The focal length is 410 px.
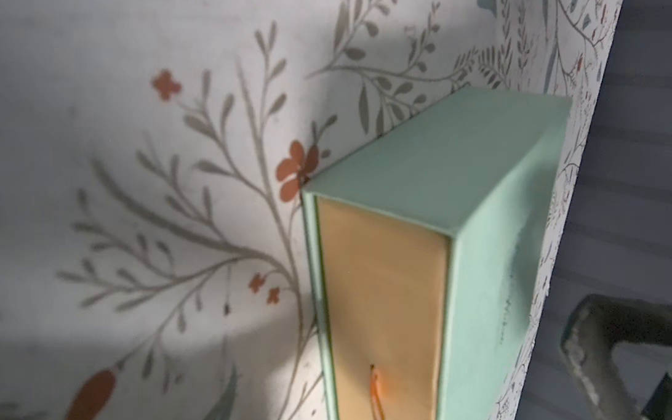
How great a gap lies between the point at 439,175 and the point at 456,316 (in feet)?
0.09

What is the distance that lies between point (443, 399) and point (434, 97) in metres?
0.08

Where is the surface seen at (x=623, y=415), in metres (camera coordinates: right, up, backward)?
(0.067, -0.044, -0.093)

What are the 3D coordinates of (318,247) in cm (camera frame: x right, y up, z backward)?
(-0.4, -0.8, -9.4)

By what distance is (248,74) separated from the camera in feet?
0.23

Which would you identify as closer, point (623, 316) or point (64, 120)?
point (64, 120)

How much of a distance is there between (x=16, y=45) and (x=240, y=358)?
0.06 meters

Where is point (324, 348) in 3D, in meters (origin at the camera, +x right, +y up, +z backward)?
(-0.003, -0.034, -0.108)

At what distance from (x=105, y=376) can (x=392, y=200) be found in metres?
0.06

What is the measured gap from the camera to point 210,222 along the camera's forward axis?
0.233ft

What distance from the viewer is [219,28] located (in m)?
0.06

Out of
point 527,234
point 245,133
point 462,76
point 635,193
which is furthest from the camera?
point 635,193

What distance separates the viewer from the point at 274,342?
0.306ft

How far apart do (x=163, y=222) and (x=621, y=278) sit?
557 mm

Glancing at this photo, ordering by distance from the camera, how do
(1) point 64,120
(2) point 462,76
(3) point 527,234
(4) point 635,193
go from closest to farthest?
(1) point 64,120 → (3) point 527,234 → (2) point 462,76 → (4) point 635,193

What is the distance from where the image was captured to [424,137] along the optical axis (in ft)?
0.35

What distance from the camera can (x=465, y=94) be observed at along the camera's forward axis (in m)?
0.14

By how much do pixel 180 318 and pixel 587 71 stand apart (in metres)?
0.39

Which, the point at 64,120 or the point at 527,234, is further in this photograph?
the point at 527,234

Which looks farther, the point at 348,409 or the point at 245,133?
the point at 348,409

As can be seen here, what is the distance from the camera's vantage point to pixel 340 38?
0.286ft

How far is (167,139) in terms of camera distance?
0.06 m

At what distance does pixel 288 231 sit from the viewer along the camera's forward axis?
0.09 metres
